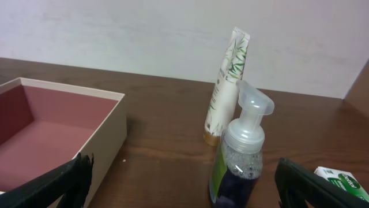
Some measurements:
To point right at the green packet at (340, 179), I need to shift 23.9 centimeters right and 15.1 centimeters down.
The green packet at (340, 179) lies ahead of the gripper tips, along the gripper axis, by 13.9 centimeters.
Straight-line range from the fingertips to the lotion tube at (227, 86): 21.9 centimeters.
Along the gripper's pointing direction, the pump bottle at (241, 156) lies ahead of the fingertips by 8.0 centimeters.
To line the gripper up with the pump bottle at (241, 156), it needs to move 6.0 centimeters right.
